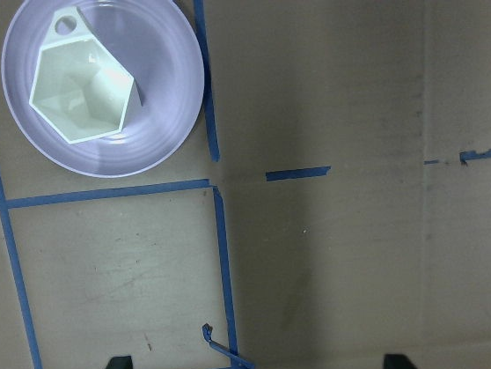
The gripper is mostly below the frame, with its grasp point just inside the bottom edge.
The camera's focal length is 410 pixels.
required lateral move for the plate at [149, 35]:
left
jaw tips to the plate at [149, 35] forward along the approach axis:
27.9 centimeters
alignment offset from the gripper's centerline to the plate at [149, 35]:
9.4 centimeters left, then 21.1 centimeters up
